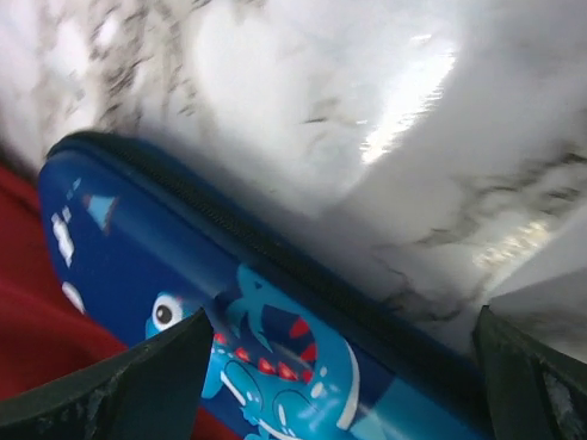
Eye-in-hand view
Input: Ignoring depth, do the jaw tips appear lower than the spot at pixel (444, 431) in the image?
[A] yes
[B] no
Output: [B] no
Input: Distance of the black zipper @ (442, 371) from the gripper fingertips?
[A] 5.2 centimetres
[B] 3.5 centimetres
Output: [B] 3.5 centimetres
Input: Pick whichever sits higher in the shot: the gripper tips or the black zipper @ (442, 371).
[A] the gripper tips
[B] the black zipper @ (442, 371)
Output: [A] the gripper tips
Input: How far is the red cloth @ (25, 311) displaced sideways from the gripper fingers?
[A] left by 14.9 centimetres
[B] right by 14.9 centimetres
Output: [A] left by 14.9 centimetres
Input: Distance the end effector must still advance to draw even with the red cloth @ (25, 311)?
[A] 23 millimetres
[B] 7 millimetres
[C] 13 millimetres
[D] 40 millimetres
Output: [D] 40 millimetres
